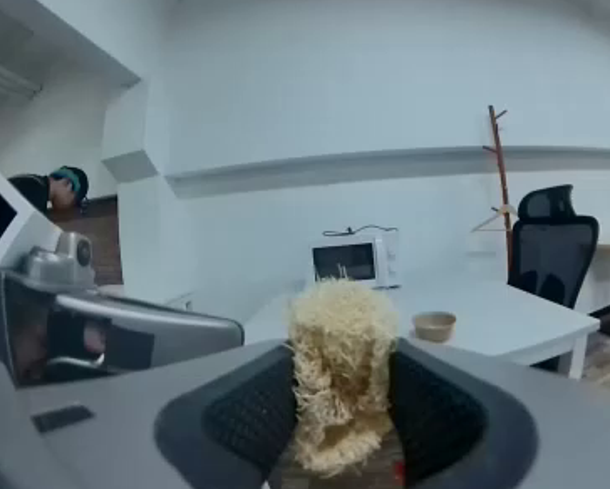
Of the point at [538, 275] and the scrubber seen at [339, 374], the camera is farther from the point at [538, 275].
